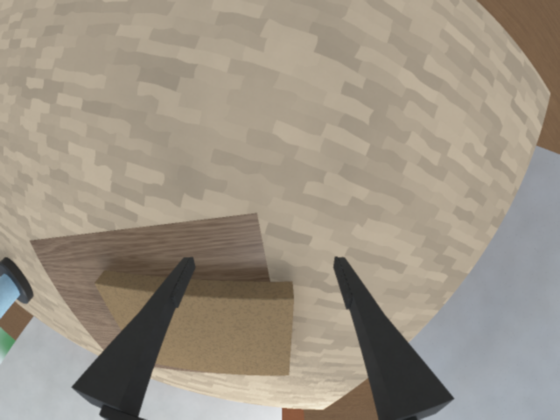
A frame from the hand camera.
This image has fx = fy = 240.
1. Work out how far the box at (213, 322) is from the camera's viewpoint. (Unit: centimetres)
20.4
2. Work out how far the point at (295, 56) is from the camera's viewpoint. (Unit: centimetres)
13.6
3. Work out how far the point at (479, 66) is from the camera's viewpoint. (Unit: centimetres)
12.9
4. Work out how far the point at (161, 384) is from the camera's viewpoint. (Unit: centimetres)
50.9
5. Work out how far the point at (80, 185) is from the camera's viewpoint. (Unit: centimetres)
16.8
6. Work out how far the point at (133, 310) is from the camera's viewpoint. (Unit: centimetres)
20.1
